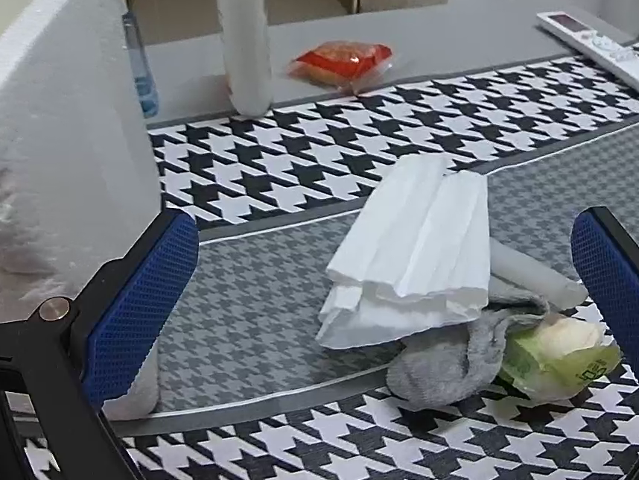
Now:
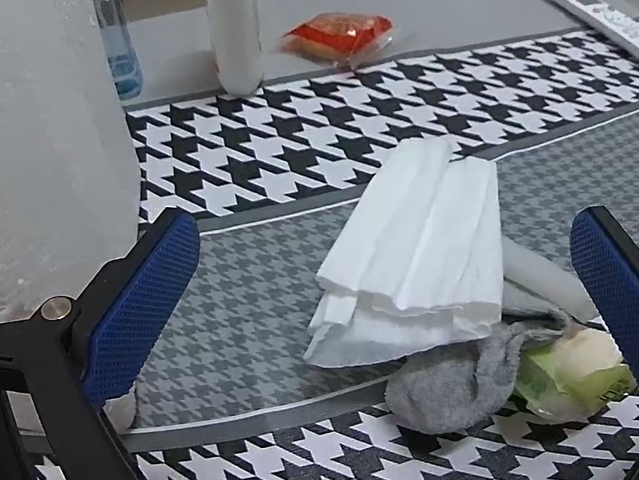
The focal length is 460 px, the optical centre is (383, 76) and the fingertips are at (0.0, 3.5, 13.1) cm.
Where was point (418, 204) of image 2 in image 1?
[416, 209]
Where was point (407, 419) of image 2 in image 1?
[406, 396]
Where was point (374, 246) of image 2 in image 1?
[378, 244]
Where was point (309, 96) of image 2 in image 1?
[315, 118]
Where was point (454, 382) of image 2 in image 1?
[448, 361]
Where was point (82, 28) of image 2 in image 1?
[115, 51]
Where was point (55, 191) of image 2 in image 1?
[97, 191]
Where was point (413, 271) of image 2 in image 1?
[412, 265]
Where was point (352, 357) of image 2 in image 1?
[358, 339]
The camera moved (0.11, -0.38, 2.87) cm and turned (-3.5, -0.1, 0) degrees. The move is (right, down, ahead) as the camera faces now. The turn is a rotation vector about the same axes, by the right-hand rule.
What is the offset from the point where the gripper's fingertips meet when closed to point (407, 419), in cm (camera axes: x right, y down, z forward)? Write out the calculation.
Match in image 1: (406, 396)
Lens distortion: too large to triangulate
Depth by eye ≈ 13.3 cm
Right of the camera ≈ 0.9 cm
Down from the camera ≈ 12.4 cm
Offset = (right, down, depth) − fingertips = (0.9, 12.4, 13.3) − (0.0, 3.5, 13.1) = (0.9, 8.9, 0.2) cm
Between the fingers? no
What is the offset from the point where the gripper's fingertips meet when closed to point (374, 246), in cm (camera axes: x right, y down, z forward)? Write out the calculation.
Match in image 1: (378, 244)
Lens distortion: small
With the camera's turn undone = (378, 244) rotated by (3.5, 0.1, 0) degrees = (379, 213)
Shift in y = 213 − 246 = -33 px
Pixels from centre = 213 − 76 = 137 px
Depth = (focal length × move down − pixels from centre × move ahead) ÷ shift = (460 × (-0.38) − 137 × 2.87) ÷ (-33) = (-174.8 − 393.19) ÷ (-33) = -567.99 ÷ (-33) = 17.2 cm
Right of the camera ≈ -0.3 cm
Down from the camera ≈ 6.6 cm
Offset = (right, down, depth) − fingertips = (-0.3, 6.6, 17.2) − (0.0, 3.5, 13.1) = (-0.3, 3.1, 4.1) cm
Between the fingers? no
